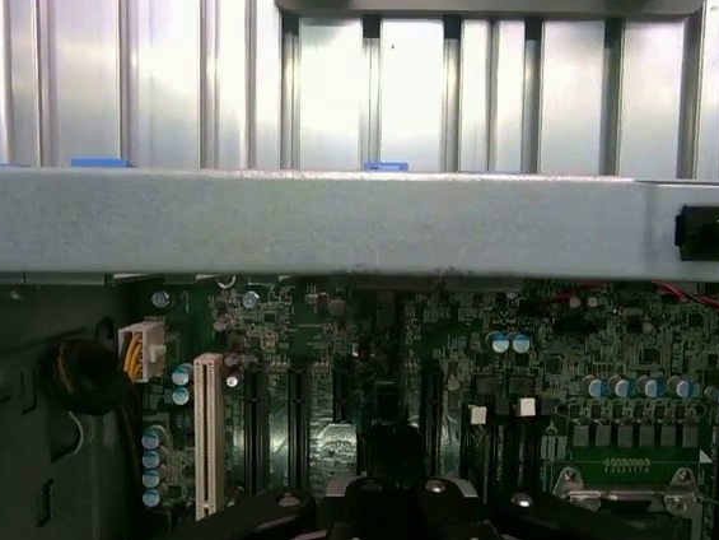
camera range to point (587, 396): 23 centimeters
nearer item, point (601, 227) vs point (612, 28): Point (601, 227)
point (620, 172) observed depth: 25 centimeters
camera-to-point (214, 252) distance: 8 centimeters
